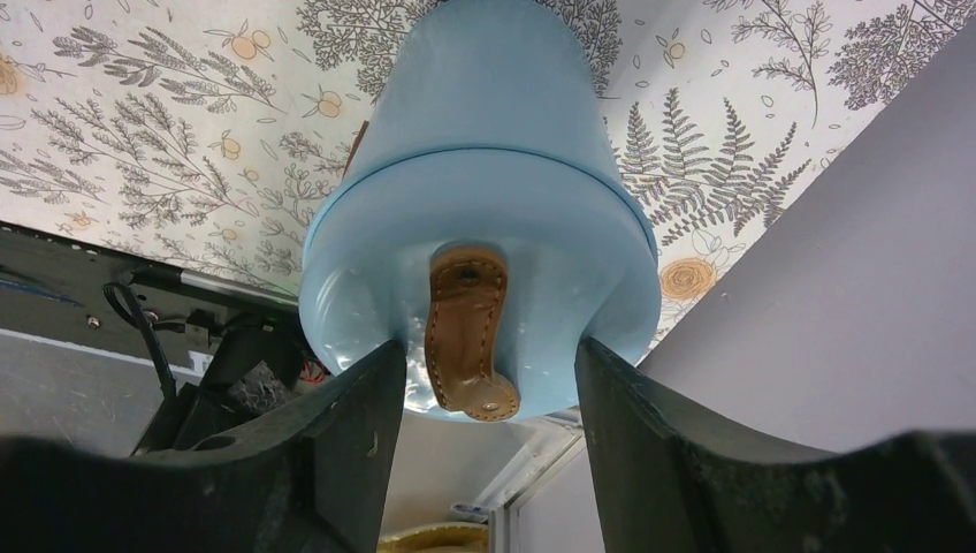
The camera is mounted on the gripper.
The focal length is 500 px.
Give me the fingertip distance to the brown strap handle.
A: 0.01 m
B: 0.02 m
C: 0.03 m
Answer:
C: 0.03 m
